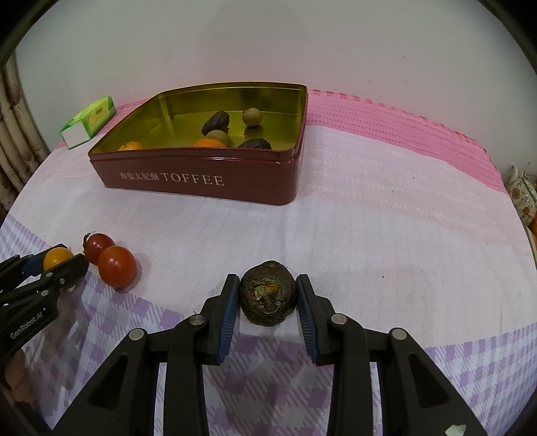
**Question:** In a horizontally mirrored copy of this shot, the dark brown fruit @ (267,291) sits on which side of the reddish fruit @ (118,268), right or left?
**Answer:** left

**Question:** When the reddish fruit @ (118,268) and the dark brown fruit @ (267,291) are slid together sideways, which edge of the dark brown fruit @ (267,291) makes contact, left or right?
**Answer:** left

